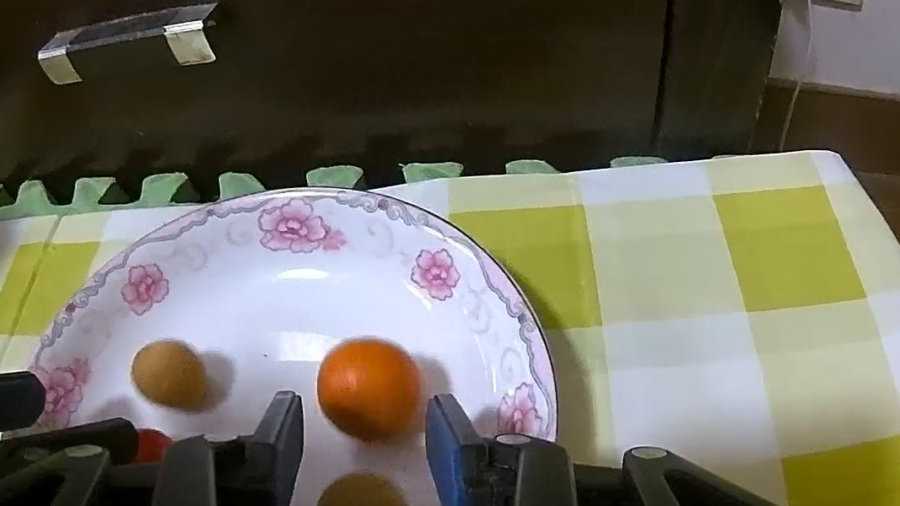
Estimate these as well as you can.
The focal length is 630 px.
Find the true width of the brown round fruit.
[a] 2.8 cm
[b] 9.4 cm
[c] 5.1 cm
[a] 2.8 cm
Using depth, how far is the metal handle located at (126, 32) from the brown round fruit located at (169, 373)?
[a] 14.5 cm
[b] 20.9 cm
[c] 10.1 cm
[a] 14.5 cm
